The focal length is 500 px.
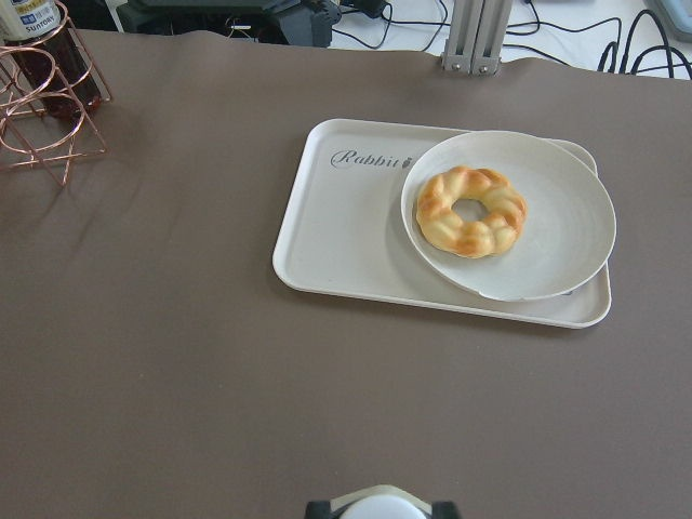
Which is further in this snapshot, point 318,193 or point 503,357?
point 318,193

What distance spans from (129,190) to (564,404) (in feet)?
1.54

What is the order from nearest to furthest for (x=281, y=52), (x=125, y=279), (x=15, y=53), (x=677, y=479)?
(x=677, y=479) < (x=125, y=279) < (x=15, y=53) < (x=281, y=52)

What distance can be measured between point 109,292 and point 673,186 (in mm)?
572

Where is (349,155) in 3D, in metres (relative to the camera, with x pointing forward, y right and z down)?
(0.552, 0.004, -0.118)

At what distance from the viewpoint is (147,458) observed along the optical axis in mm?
395

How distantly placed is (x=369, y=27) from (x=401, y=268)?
543mm

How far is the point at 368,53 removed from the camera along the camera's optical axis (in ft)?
2.11

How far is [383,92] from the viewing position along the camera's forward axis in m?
0.60

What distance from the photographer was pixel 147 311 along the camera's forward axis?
463 millimetres

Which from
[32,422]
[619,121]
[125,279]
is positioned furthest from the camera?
[619,121]

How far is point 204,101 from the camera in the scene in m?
0.61

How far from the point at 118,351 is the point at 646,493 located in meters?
0.44

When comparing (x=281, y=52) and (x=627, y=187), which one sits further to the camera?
(x=281, y=52)

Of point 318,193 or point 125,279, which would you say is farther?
point 318,193

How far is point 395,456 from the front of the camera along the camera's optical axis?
0.39m

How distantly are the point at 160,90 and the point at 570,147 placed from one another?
48.4 cm

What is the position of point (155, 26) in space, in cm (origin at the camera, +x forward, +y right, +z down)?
(69.3, -26.4, -32.6)

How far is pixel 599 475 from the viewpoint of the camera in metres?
0.38

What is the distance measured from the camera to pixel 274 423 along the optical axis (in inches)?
15.99

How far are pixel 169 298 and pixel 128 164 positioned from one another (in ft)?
0.61

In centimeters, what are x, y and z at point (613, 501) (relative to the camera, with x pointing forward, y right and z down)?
(36.8, 19.6, 17.6)

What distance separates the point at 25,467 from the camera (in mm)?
394
